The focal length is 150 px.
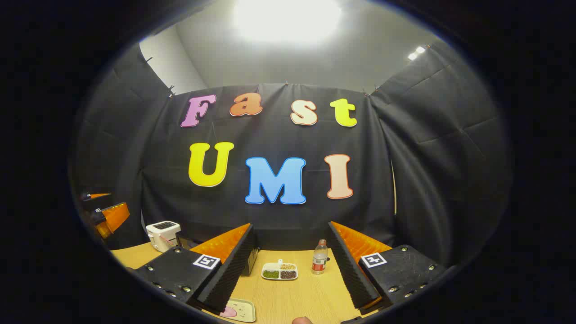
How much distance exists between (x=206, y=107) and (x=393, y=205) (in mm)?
1441

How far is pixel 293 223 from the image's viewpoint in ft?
2.284

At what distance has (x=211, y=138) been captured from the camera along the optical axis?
2.594 feet

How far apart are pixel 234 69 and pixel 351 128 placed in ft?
7.925

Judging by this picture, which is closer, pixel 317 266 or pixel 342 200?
pixel 317 266

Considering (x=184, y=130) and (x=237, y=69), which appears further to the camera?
(x=237, y=69)

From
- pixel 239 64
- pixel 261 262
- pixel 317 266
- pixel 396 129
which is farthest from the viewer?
pixel 239 64

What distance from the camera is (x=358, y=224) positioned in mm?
692

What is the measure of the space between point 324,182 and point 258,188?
1.147 ft

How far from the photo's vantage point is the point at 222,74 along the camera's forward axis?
6.586 feet

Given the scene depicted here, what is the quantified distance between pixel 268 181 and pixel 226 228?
15.37 inches

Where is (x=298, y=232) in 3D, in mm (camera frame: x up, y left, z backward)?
(-405, -51, -687)

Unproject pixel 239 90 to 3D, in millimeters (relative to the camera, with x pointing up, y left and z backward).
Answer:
(634, 373, -899)

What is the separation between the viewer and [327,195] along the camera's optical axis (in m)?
0.732

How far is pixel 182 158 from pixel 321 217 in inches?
37.10

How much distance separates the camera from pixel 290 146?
791 millimetres

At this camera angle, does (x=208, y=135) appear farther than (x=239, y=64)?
No

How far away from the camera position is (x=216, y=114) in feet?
2.743

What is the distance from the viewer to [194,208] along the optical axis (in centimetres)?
69.3

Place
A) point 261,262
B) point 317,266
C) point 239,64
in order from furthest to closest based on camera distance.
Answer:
point 239,64, point 261,262, point 317,266

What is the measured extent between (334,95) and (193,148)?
1.063 m

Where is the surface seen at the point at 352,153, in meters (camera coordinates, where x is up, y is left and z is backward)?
(0.081, -0.376, -0.792)

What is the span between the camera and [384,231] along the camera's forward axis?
0.652 metres
